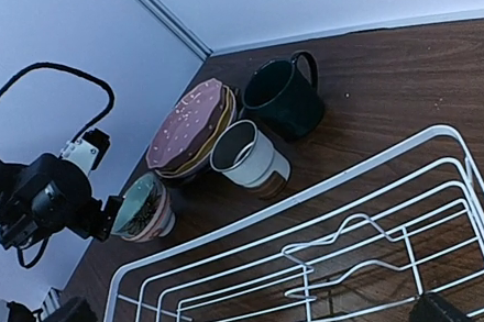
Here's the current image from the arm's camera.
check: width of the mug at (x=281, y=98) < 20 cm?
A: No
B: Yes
B: Yes
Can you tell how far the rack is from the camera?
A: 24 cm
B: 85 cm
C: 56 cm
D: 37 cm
D: 37 cm
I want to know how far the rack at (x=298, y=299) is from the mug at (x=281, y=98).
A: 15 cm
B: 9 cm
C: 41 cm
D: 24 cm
D: 24 cm
